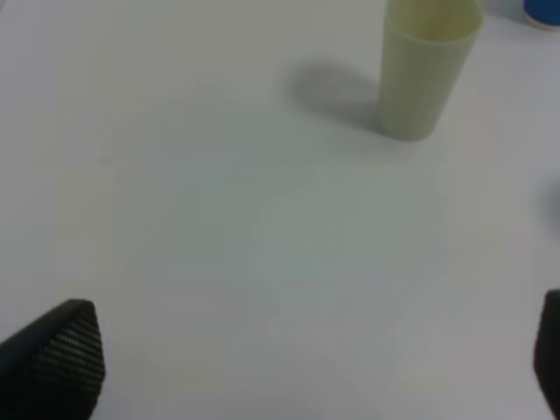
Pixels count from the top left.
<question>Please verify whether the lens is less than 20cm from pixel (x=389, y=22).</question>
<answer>No</answer>
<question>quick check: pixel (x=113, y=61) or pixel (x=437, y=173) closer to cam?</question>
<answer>Pixel (x=437, y=173), it seems.</answer>
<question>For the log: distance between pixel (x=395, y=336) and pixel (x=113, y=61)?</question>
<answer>38.9cm or so.</answer>
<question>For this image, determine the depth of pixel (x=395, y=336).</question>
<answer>Roughly 35.2cm from the viewpoint.</answer>
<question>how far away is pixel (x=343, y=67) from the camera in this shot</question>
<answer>About 53.1cm.</answer>
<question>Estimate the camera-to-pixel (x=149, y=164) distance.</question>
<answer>Roughly 45.6cm from the viewpoint.</answer>
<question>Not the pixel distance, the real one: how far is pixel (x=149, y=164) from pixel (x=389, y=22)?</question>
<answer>Estimated: 22.5cm.</answer>
